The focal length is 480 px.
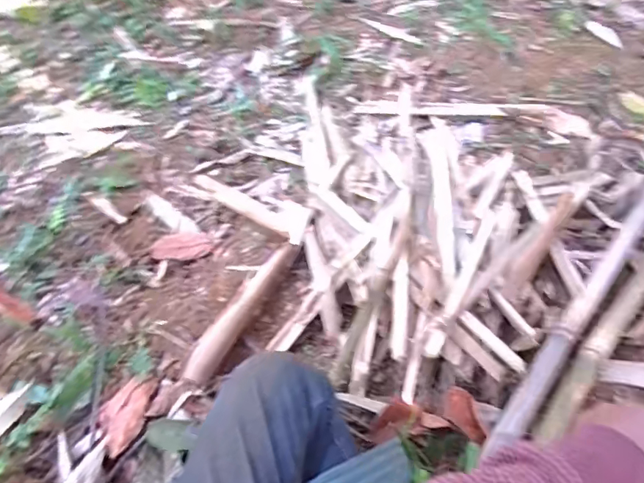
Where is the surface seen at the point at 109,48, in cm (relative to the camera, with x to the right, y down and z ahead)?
(-52.2, -47.6, 121.3)

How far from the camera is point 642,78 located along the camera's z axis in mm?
1061

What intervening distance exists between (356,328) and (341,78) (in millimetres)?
714

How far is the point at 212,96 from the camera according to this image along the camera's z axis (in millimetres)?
1110

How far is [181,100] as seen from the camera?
109.3 cm

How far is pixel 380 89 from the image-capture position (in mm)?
1110

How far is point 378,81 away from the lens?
1130 mm

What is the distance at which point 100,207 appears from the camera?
0.86 meters

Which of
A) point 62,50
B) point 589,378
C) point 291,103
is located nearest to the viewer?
point 589,378

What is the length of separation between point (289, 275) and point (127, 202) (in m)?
0.35

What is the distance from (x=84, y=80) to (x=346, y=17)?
677 millimetres

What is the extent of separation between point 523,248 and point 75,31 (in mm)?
1224

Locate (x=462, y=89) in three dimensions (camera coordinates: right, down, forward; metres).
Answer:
(0.314, -0.339, 1.065)

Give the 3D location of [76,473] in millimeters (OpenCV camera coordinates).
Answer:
(-286, 271, 575)

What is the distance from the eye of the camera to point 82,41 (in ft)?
4.07

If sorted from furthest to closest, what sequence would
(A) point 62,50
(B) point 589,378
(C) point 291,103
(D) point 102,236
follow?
(A) point 62,50
(C) point 291,103
(D) point 102,236
(B) point 589,378

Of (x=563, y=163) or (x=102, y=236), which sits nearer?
(x=102, y=236)

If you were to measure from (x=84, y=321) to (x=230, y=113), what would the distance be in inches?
21.71

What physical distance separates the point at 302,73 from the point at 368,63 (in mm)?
166

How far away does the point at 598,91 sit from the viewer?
100.9cm

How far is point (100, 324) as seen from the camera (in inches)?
28.24

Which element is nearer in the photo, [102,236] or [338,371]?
[338,371]
